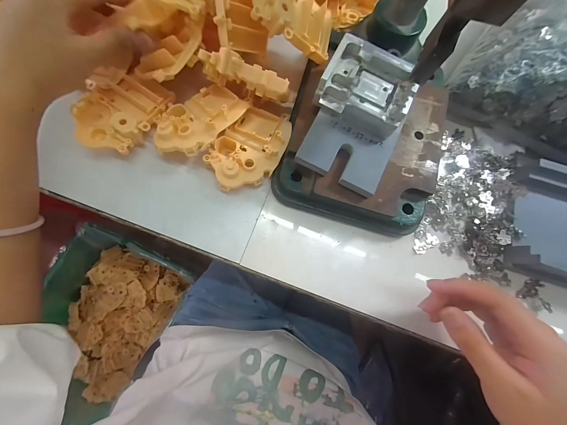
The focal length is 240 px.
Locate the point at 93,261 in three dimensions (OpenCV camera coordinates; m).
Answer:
(-0.698, 0.182, 0.880)

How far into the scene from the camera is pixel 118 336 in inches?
33.07

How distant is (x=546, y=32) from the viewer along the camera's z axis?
24.1cm

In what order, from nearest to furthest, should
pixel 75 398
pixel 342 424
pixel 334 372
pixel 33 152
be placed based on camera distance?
pixel 33 152 < pixel 342 424 < pixel 334 372 < pixel 75 398

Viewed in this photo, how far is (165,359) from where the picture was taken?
12.98 inches

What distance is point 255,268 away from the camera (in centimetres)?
24.7

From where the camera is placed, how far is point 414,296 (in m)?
0.249

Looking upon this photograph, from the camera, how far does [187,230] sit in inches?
9.90

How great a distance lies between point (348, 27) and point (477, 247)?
29.6 centimetres

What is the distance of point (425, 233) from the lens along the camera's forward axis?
0.880ft

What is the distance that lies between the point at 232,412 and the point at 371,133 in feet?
0.943

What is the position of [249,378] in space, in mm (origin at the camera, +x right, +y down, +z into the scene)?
(-40, 194, 279)

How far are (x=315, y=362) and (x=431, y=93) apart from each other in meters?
0.367

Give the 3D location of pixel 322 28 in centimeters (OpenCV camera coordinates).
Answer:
(4.1, -19.4, 25.3)

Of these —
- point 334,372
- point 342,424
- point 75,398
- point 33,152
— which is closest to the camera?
point 33,152

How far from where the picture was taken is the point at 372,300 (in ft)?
0.819

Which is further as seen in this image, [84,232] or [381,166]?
[84,232]

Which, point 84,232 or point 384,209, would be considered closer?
point 384,209

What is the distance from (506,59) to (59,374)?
533 mm

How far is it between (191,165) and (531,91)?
0.367m

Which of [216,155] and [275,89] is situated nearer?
[275,89]

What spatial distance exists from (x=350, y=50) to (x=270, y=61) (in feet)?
0.354

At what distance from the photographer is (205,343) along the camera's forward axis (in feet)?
1.053
